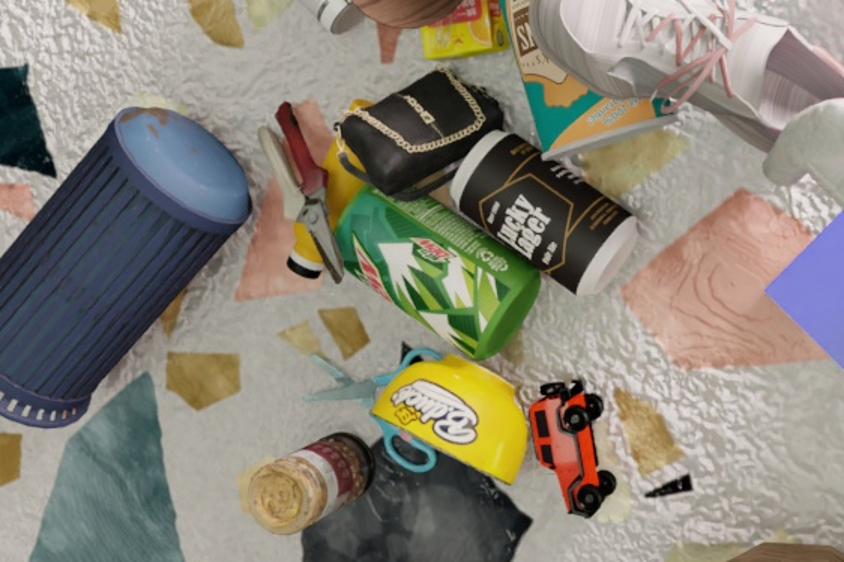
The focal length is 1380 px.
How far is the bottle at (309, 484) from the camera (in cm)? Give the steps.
Opposite edges: (248, 513), (372, 457)
True size ≈ 10.5 cm
Size in the image = √((372 - 248)² + (513 - 457)²) = 136 px
Distance from the camera = focal length · true size / size in the image = 1380 · 10.5 / 136 = 106.5 cm
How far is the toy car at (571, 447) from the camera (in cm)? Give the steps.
Opposite edges: (561, 381), (584, 518)
True size ≈ 10.3 cm
Size in the image = √((584 - 561)² + (518 - 381)²) = 139 px
Distance from the camera = focal length · true size / size in the image = 1380 · 10.3 / 139 = 102.3 cm
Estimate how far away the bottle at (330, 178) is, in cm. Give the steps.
Opposite edges: (309, 99), (314, 277)
True size ≈ 13.9 cm
Size in the image = √((314 - 309)² + (277 - 99)²) = 178 px
Distance from the camera = focal length · true size / size in the image = 1380 · 13.9 / 178 = 107.8 cm
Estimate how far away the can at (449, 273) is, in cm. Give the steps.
Opposite edges: (346, 205), (520, 327)
True size ≈ 15.9 cm
Size in the image = √((520 - 346)² + (327 - 205)²) = 213 px
Distance from the camera = focal length · true size / size in the image = 1380 · 15.9 / 213 = 103.0 cm
